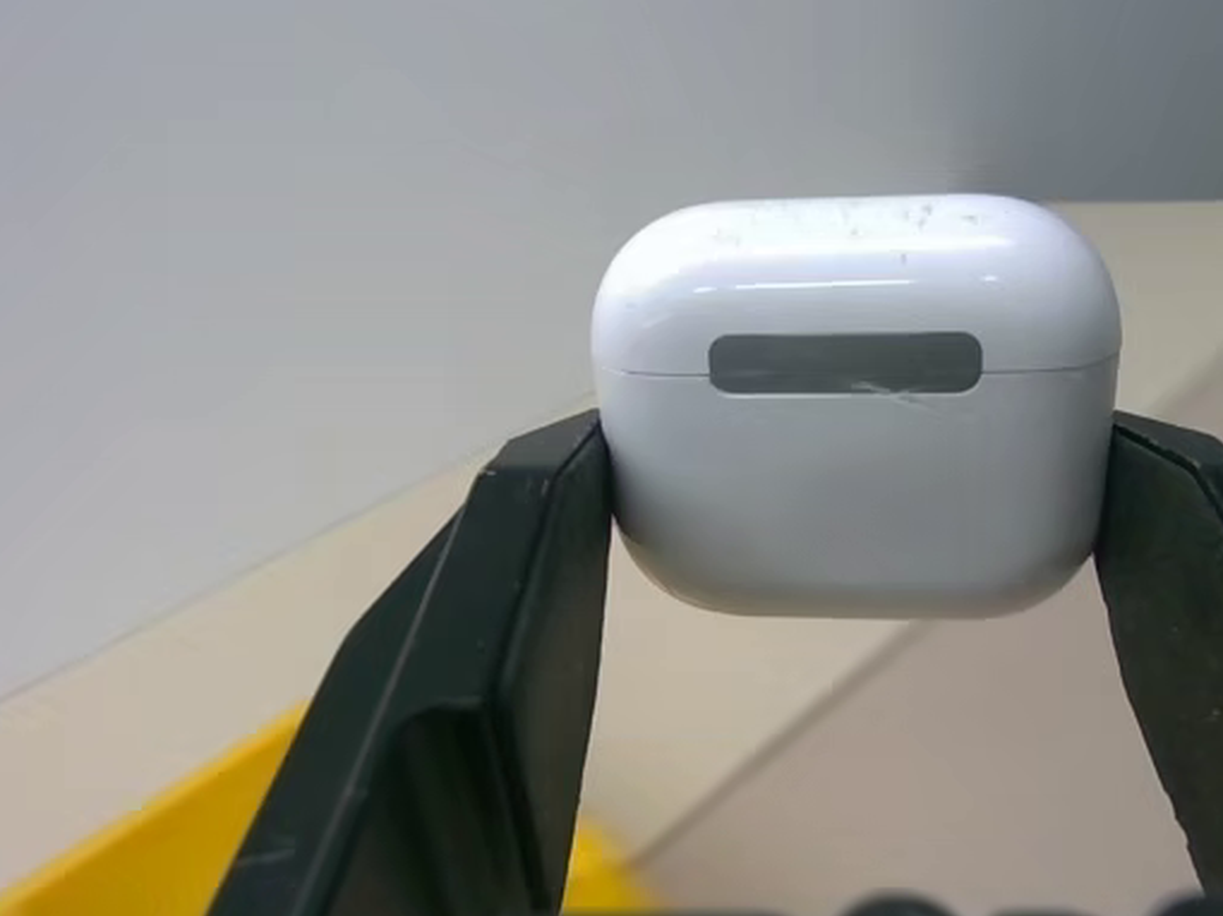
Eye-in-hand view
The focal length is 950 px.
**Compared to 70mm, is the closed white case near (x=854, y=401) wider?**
no

